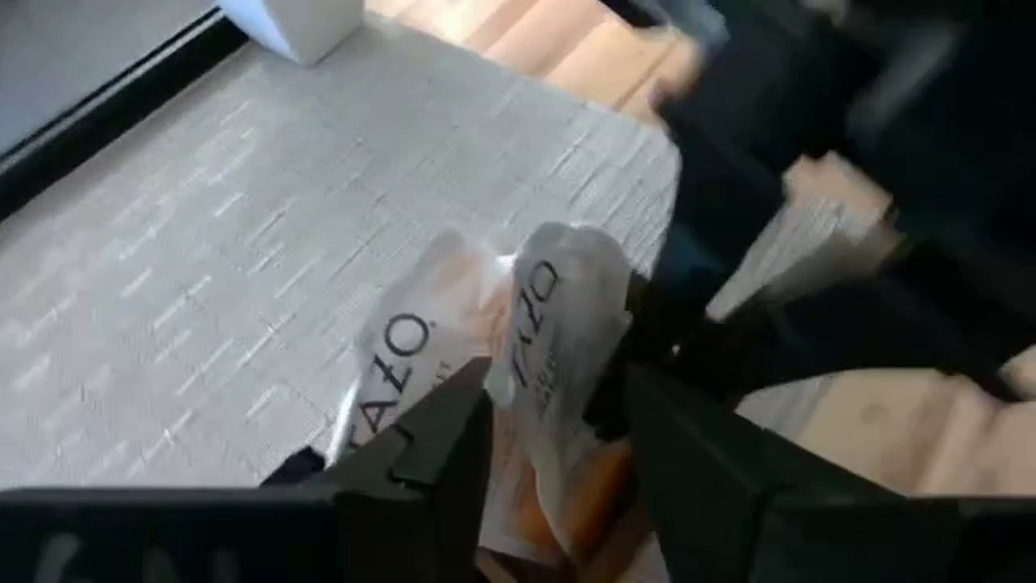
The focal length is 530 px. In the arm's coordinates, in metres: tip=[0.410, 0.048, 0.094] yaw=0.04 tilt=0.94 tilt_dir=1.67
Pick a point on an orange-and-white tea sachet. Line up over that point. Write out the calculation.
Orange-and-white tea sachet: at (557, 332)
Spot straight below the gripper: (572, 441)
Error right in the picture ≈ -0.002 m
Error up in the picture ≈ 0.021 m
Picture right, in the arm's axes = (cos(yaw), sin(yaw)) = (cos(0.04), sin(0.04)) = (0.999, 0.040)
Picture up, in the arm's axes = (-sin(yaw), cos(yaw)) = (-0.040, 0.999)
Move = error right · picture right + error up · picture up = -0.002 · (0.999, 0.040) + 0.021 · (-0.040, 0.999) = (-0.003, 0.021) m
New position = tip + move = (0.410, 0.048) + (-0.003, 0.021) = (0.407, 0.069) m
Length of the move = √((-0.003)² + 0.021²) = 0.021 m
Lined up already (within 0.02 m)? 0.021 ≥ 0.02, so no
